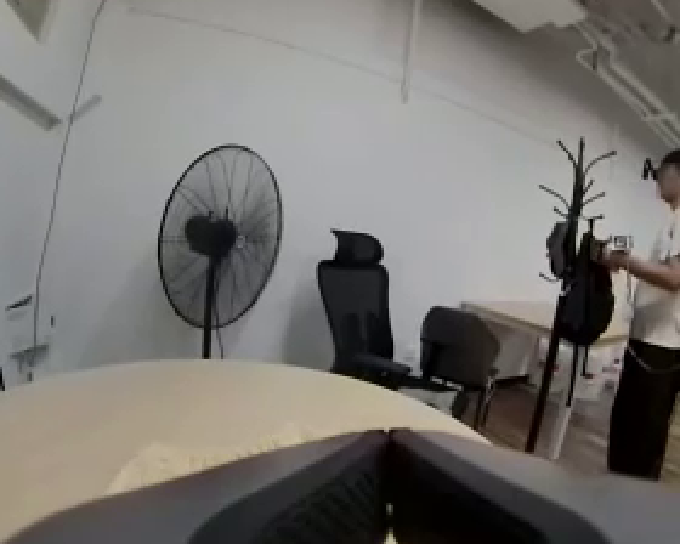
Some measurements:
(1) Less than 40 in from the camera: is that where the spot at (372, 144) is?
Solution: no
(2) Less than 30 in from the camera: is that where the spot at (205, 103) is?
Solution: no
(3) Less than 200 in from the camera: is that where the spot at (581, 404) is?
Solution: yes
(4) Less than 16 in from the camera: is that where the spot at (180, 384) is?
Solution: no
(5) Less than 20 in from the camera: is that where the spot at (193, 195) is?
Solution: no
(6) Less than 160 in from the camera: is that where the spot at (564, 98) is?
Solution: yes
